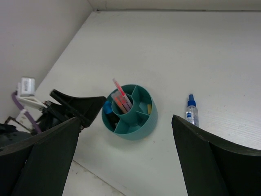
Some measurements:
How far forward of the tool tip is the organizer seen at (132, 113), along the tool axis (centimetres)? Around 16 centimetres
